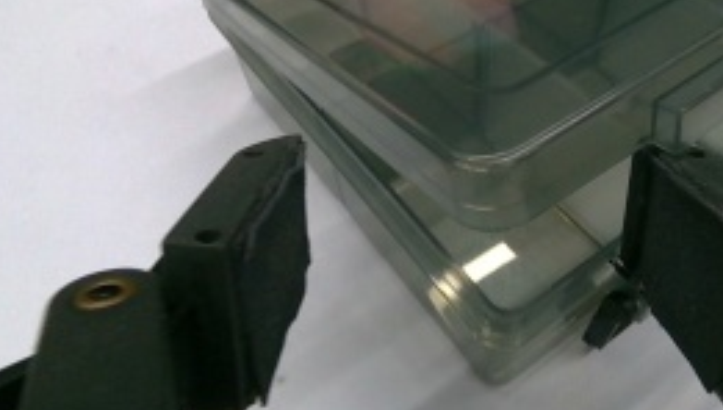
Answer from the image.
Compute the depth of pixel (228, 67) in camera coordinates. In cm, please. I'd say 21.3 cm.
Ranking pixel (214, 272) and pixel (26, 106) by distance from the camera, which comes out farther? Pixel (26, 106) is further away.
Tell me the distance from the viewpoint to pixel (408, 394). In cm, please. Its depth is about 13.7 cm.
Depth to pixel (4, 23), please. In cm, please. Pixel (4, 23) sits about 24.6 cm away.
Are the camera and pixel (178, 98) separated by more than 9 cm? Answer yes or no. Yes.
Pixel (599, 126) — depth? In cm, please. Roughly 8.8 cm from the viewpoint.
